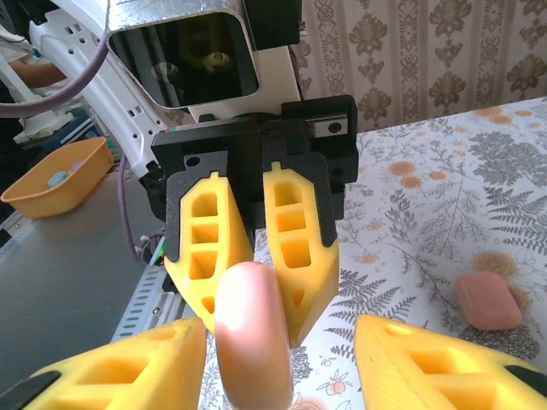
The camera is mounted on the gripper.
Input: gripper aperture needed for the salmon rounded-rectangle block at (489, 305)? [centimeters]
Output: around 4.8 centimeters
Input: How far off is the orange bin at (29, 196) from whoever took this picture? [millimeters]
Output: around 671 millimeters
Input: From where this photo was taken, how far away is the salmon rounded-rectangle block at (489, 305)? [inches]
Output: around 12.0 inches
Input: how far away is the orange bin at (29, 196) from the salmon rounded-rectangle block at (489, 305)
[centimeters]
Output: around 79.6 centimeters
